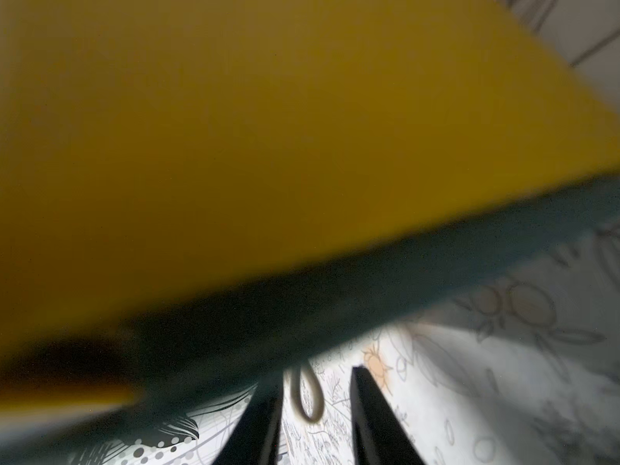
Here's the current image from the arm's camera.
### Can you tell how far the point at [511, 366] is from the camera (inches)? Return JSON.
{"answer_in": 2.5}

### What distance is there between the point at [514, 393] and the point at [275, 442] (inches)? Return JSON.
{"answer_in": 2.7}

### is the camera less than 7.3 inches away from the point at [464, 450]
Return JSON.
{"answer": true}

